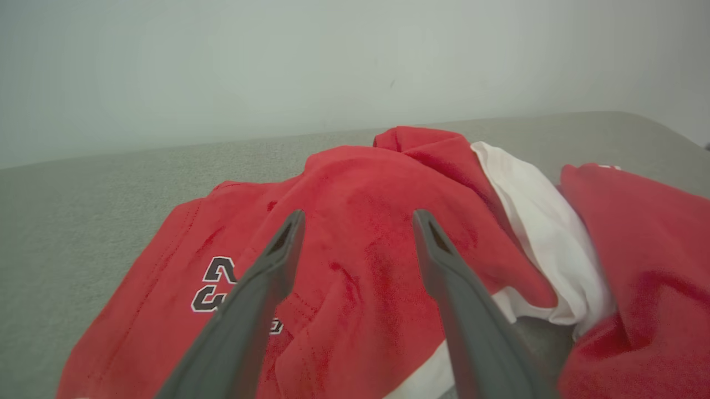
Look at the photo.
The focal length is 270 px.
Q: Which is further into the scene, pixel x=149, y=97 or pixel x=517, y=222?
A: Pixel x=149, y=97
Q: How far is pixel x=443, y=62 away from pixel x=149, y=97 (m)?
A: 0.470 metres
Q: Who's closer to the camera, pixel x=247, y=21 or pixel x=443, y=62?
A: Pixel x=247, y=21
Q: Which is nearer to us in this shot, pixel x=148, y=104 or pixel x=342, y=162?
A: Pixel x=342, y=162
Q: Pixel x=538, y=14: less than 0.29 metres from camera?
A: No
